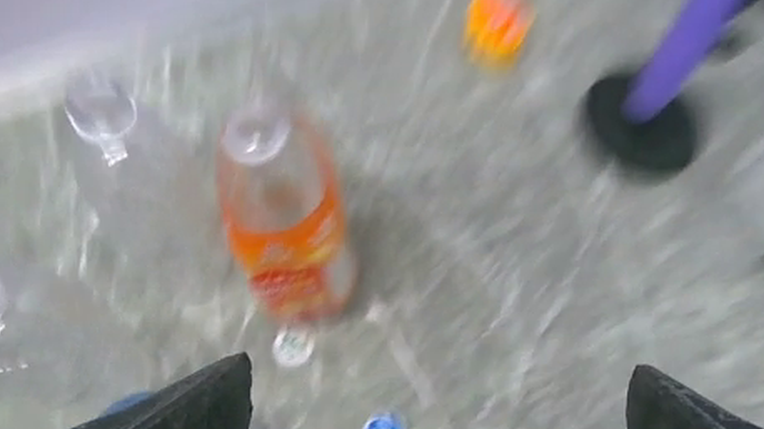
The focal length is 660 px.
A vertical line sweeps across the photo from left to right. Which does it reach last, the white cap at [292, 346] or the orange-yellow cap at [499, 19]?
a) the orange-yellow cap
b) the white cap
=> a
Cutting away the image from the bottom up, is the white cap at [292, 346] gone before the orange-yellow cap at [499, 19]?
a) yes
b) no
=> a
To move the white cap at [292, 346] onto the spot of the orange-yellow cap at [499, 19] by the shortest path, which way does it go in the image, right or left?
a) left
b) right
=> b
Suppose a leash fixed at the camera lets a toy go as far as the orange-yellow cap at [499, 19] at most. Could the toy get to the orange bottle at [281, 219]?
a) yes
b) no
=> a
